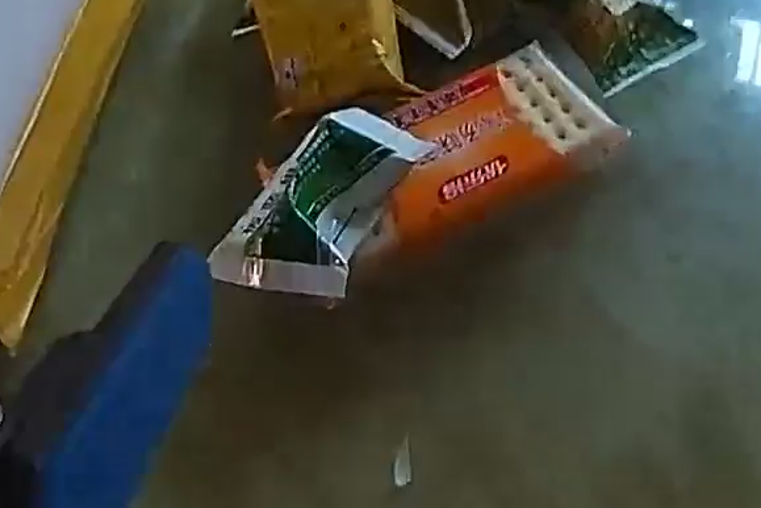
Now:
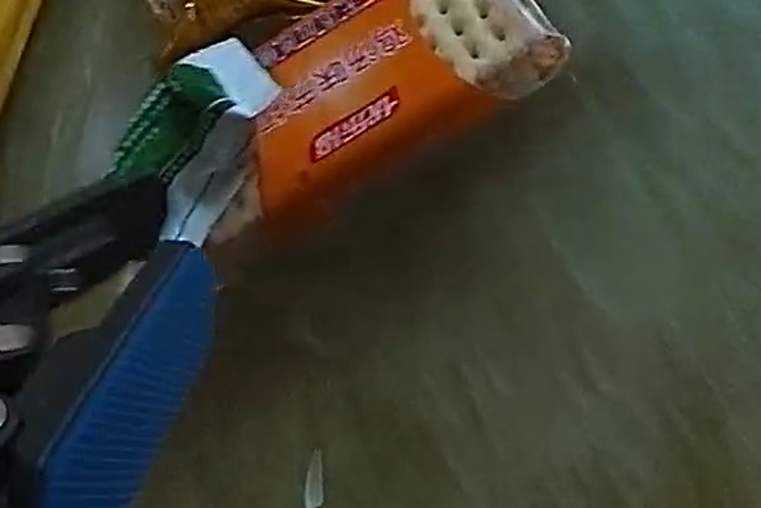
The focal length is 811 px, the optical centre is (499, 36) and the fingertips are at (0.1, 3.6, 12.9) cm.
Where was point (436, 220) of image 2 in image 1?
[494, 268]
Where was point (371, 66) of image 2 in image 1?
[482, 138]
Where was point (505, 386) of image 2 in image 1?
[562, 393]
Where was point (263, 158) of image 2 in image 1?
[398, 198]
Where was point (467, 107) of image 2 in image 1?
[556, 173]
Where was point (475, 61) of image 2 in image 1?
[563, 141]
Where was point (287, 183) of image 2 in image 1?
[421, 218]
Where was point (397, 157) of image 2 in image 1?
[501, 207]
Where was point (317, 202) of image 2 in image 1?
[443, 233]
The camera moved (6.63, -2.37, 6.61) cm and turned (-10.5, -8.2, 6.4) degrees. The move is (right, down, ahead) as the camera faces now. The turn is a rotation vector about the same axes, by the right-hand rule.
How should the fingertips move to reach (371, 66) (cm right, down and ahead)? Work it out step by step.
Same point in image 1: (482, 138)
Lens distortion: small
With the camera's turn undone = (482, 138) rotated by (10.5, 8.2, -6.4) degrees = (602, -16)
Disparity in x = 602 - 371 = 231 px
Pixels from centre = 602 - 499 = 103 px
Depth = (focal length · move right - pixels from centre · move ahead) / disparity = (811 · 6.63 - 103 · 6.61) / 231 = (5376.93 - 680.83) / 231 = 4696.1 / 231 = 20.3 cm
Right of the camera = (x - centre x) · depth / focal length = (371 - 499) · 20.3 / 811 = -3.2 cm
Down from the camera = (y - centre y) · depth / focal length = (66 - 36) · 20.3 / 811 = 0.8 cm
From the fingertips = (right, down, depth) - fingertips = (-3.2, 0.8, 20.3) - (0.1, 3.6, 12.9) = (-3.3, -2.8, 7.4) cm
Between the fingers? no
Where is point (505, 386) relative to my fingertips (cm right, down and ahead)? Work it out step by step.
Same point in image 1: (562, 393)
Lens distortion: significant, but it mostly cancels in the depth
With the camera's turn undone = (562, 393) rotated by (10.5, 8.2, -6.4) degrees = (704, 218)
Disparity in x = 704 - 505 = 199 px
Pixels from centre = 704 - 499 = 205 px
Depth = (focal length · move right - pixels from centre · move ahead) / disparity = (811 · 6.63 - 205 · 6.61) / 199 = (5376.93 - 1355.05) / 199 = 4021.88 / 199 = 20.2 cm
Right of the camera ≈ 0.2 cm
Down from the camera ≈ 9.3 cm
From the fingertips = (right, down, depth) - fingertips = (0.2, 9.3, 20.2) - (0.1, 3.6, 12.9) = (0.1, 5.7, 7.3) cm
Between the fingers? no
